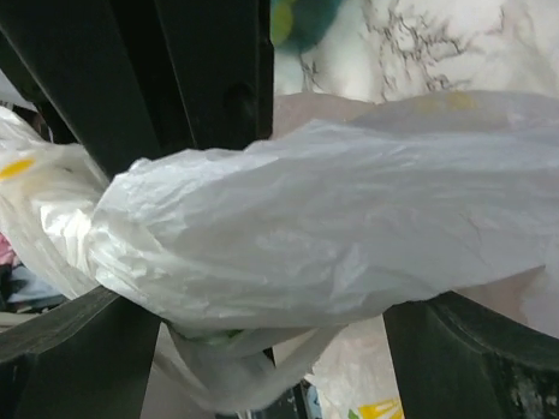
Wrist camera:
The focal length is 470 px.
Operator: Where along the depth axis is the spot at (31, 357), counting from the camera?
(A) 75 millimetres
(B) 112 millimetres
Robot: A
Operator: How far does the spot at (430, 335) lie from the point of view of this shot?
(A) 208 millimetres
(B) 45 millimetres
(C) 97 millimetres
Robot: C
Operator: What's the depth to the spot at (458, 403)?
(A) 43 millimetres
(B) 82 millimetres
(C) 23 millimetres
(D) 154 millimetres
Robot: B
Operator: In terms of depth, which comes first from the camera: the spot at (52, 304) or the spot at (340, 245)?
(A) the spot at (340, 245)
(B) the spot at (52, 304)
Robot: A
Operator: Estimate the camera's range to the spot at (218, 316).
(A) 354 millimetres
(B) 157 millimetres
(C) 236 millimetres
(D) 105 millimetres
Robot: D
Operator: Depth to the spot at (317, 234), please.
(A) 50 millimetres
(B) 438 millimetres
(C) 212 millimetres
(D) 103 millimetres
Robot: D
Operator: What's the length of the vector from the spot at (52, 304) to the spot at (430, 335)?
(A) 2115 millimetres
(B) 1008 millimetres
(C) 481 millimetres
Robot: A
